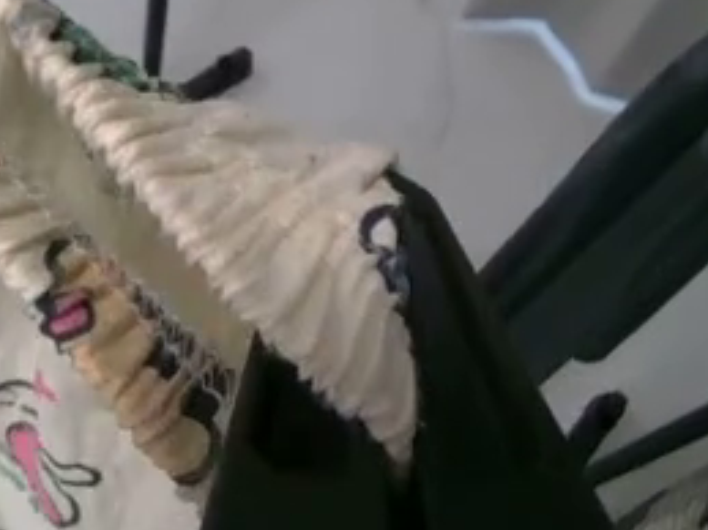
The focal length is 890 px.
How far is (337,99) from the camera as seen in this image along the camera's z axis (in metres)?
1.357

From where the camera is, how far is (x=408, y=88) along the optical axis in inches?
55.21

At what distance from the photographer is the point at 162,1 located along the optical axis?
0.995m

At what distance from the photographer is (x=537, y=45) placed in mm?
1510

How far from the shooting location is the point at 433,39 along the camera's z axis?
57.64 inches

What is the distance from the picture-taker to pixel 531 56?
150.0 centimetres

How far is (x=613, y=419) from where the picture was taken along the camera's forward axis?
4.000ft
